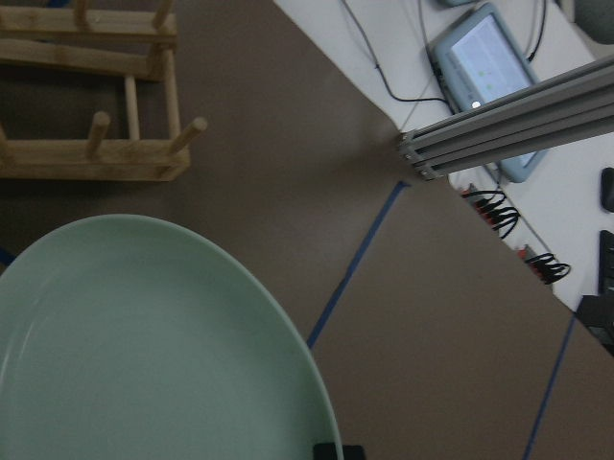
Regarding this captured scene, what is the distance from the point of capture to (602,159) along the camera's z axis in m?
1.00

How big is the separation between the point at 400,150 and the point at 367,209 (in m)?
0.10

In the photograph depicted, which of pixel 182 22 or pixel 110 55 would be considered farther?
pixel 182 22

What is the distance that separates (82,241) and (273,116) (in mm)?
327

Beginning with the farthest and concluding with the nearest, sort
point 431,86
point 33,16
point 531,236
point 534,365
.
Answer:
point 531,236 → point 431,86 → point 534,365 → point 33,16

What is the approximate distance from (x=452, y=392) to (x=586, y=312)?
483mm

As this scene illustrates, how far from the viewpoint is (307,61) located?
1.738 feet

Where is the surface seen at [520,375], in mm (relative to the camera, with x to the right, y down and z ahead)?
(315, 212, 656)

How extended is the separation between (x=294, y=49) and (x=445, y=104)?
0.37 meters

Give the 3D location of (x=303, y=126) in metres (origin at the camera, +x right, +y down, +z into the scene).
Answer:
(-0.004, -0.122, 0.518)

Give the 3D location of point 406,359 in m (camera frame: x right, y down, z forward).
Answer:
(0.124, 0.161, 0.558)

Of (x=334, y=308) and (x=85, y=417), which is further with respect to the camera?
(x=334, y=308)

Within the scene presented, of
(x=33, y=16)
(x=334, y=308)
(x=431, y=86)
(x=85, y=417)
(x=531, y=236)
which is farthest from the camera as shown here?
(x=531, y=236)

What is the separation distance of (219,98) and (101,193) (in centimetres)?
15.7

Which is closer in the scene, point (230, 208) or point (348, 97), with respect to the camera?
point (230, 208)

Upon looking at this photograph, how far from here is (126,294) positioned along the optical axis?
0.21 m

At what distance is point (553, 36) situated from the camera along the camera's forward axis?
95.6cm

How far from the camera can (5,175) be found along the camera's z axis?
0.36m

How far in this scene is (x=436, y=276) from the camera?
595mm

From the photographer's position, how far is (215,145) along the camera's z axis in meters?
0.47

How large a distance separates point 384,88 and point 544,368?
0.51m

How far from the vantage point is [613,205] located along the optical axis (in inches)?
37.93

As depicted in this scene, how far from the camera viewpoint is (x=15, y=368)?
8.45 inches
